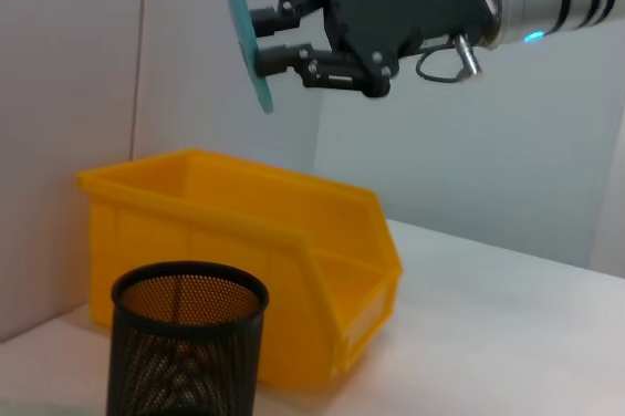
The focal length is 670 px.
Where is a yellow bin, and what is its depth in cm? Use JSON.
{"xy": [343, 282], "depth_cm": 56.2}
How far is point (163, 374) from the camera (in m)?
0.33
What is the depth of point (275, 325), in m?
0.45
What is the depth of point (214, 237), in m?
0.46
